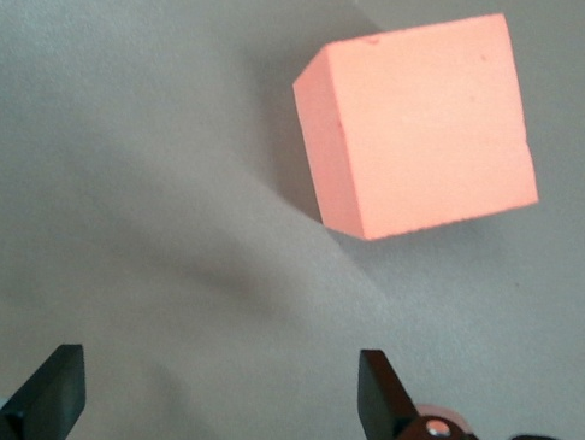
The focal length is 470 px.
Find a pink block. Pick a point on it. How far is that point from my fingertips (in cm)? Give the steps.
Where the fingertips would meet: pixel (222, 372), depth ≈ 16.4 cm
Pink block: pixel (412, 112), depth ≈ 14.4 cm
Forward = object depth - fingertip depth = 14.4 - 16.4 = -2.0 cm
Right of the fingertips ≈ 6.0 cm
Down from the fingertips ≈ -8.8 cm
Total distance = √(forward² + right² + down²) = √((-2.0)² + 6.0² + (-8.8)²) = 10.8 cm
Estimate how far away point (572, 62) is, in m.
0.213
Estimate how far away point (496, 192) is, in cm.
14.7
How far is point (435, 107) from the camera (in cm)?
14.4
